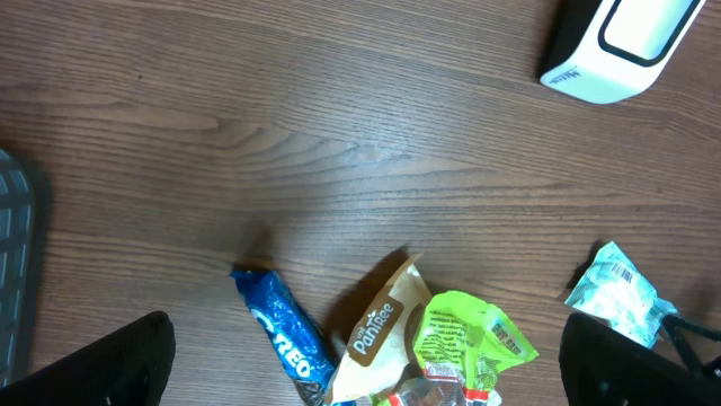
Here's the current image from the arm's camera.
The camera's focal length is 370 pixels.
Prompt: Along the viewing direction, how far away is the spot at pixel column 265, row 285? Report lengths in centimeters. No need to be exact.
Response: About 32 cm

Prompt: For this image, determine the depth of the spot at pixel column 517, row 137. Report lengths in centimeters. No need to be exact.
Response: About 39 cm

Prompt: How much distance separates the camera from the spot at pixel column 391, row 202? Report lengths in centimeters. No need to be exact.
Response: About 37 cm

